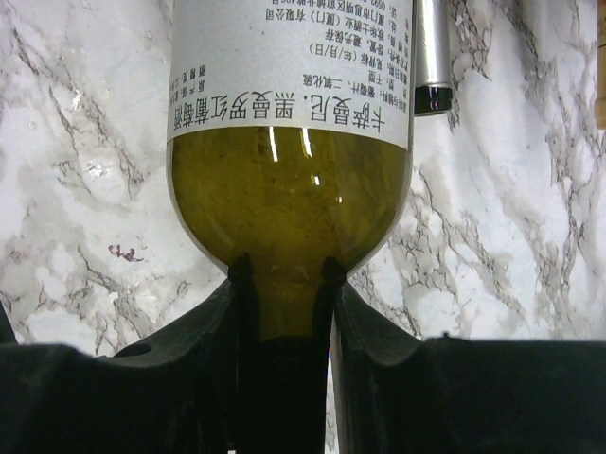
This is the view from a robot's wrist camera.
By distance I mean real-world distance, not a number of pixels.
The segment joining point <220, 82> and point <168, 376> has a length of 0.062 m.
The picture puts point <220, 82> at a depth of 0.084 m.
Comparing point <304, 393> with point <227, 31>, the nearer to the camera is point <227, 31>.
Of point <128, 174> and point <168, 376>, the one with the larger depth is point <128, 174>.
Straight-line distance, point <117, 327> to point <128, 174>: 0.118 m.
